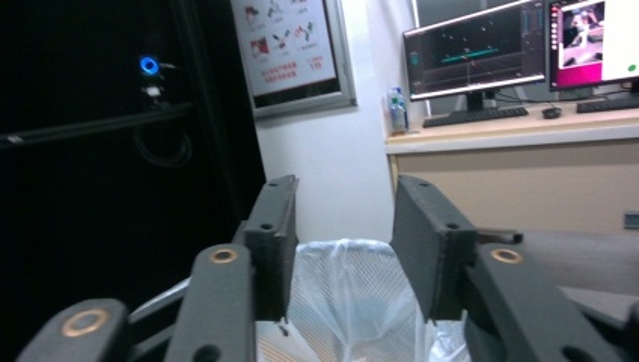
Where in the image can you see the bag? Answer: (354, 294)
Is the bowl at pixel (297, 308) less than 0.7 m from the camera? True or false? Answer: Not in view.
